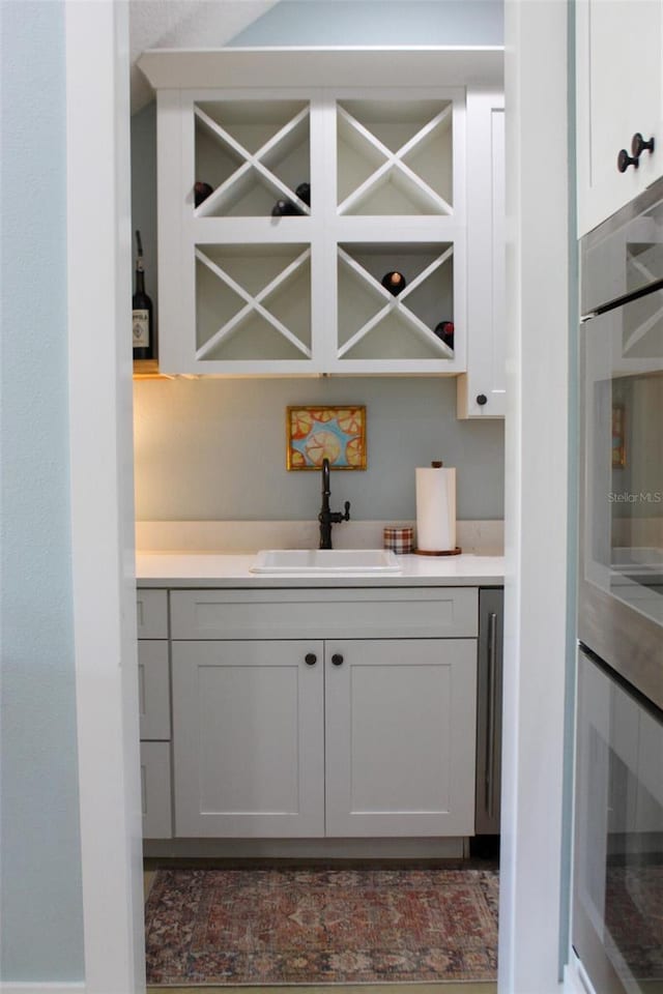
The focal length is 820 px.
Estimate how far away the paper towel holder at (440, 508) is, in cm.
278.3
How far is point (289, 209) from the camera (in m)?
2.635
